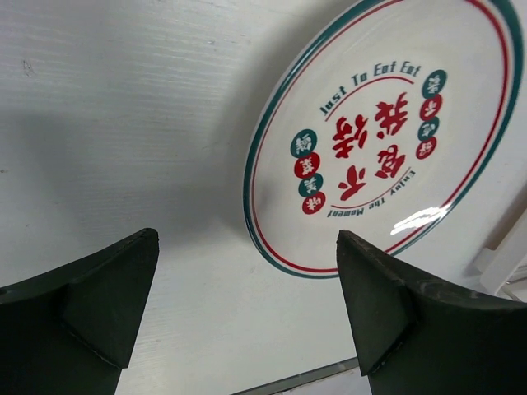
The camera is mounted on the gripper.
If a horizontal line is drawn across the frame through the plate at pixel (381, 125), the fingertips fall below it.
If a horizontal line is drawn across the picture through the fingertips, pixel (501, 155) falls above it.
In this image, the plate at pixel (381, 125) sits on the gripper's right.
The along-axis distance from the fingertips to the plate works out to 8.1 cm.
